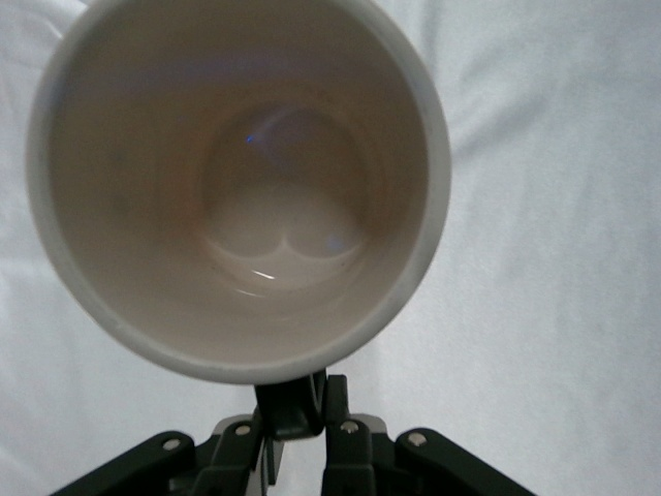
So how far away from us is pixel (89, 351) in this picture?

The image puts pixel (89, 351) at a depth of 0.285 m.

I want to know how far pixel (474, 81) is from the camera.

Pixel (474, 81) appears at a camera distance of 0.245 m.

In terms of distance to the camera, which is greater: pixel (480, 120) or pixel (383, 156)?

Between pixel (480, 120) and pixel (383, 156), the more distant from the lens is pixel (480, 120).

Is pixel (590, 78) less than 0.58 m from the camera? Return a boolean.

true

